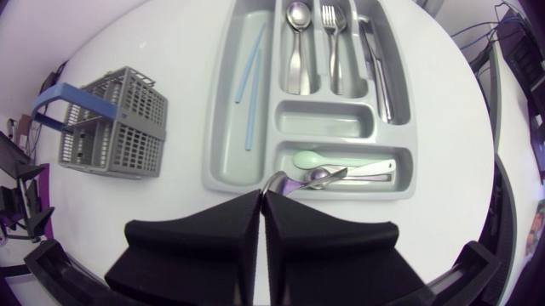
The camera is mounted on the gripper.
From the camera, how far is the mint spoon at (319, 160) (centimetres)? The depth of the mint spoon at (319, 160) is 24.9 centimetres.
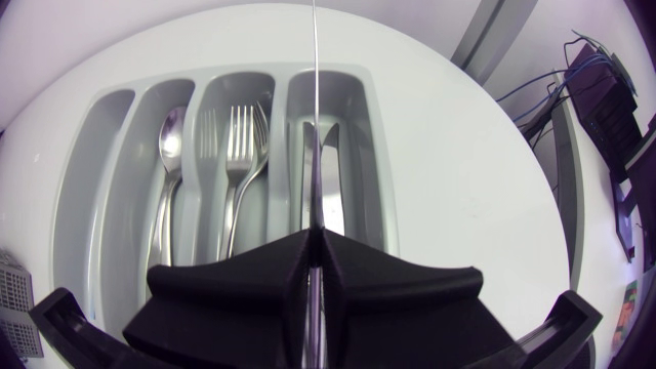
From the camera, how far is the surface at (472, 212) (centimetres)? The depth of the surface at (472, 212) is 18.5 centimetres.
